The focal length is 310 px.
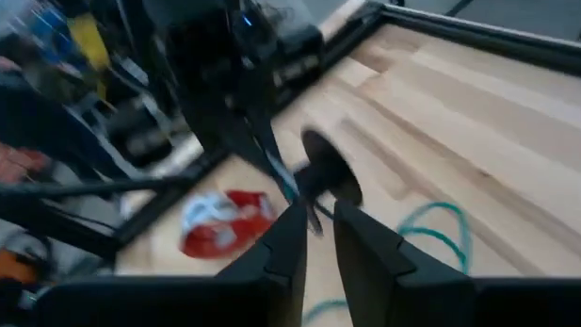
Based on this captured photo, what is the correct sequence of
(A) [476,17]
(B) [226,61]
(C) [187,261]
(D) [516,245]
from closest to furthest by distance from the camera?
1. (B) [226,61]
2. (D) [516,245]
3. (C) [187,261]
4. (A) [476,17]

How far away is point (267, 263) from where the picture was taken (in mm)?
63

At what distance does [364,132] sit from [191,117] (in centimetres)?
29.8

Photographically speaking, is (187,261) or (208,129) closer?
(208,129)

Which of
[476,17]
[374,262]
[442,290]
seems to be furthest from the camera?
[476,17]

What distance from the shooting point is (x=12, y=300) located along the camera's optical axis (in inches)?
25.28

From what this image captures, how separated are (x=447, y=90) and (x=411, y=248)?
1.327 feet

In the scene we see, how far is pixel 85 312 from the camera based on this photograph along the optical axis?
34 millimetres

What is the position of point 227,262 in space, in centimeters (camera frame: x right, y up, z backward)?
(-9.5, -14.8, -45.6)

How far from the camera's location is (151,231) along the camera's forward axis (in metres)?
0.63

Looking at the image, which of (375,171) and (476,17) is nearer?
(375,171)

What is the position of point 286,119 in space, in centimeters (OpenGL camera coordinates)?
(-0.7, 8.6, -59.2)

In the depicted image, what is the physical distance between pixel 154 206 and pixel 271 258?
0.66m

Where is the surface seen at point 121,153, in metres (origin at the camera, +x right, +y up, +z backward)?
(-0.121, 0.007, -0.217)

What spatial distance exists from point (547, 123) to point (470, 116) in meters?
0.08

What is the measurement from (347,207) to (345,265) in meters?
0.02

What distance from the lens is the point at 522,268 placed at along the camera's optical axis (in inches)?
10.02

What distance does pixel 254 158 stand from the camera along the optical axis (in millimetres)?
218

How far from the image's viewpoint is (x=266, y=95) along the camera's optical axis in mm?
234

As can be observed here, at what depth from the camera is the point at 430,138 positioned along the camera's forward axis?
0.38 m

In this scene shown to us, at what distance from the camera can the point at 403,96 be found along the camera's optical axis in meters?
0.45

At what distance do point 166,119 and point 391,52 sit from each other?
431 millimetres

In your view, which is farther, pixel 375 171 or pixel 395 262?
pixel 375 171
